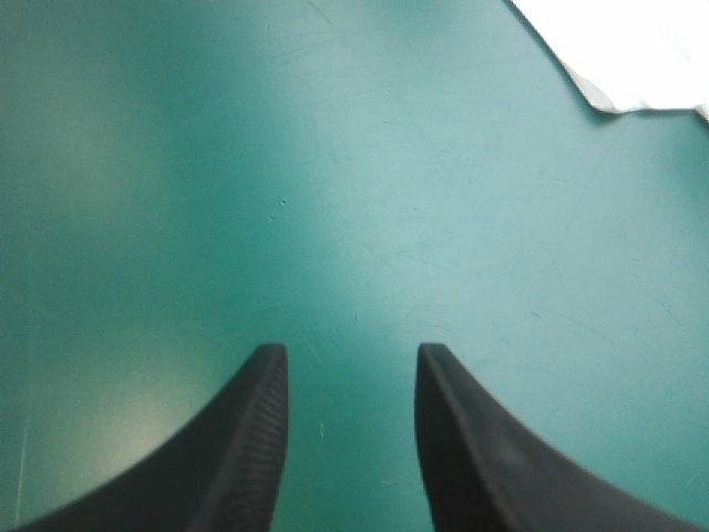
Operator: Tell me the distance from the viewpoint to the point at (80, 227).
A: 159cm
B: 37cm
C: 76cm
Robot: B
Operator: Camera distance of the point at (409, 201)?
A: 8cm
B: 22cm
C: 36cm
D: 14cm
Robot: C
Operator: please estimate depth for the point at (699, 135)
A: 20cm
B: 11cm
C: 37cm
Robot: C
Operator: does the camera sit more than 20cm from the point at (639, 85)
A: No
B: Yes
Robot: B
Operator: How far into the scene is the point at (575, 446), counting from the camera?
A: 33cm
B: 21cm
Robot: A
Operator: Given 25cm, is the point at (707, 280) nearer the camera than that?
A: No
B: Yes
Robot: A
Operator: I'd like to know the distance between the point at (639, 85) and the point at (80, 227).
A: 38cm
B: 64cm
Robot: A
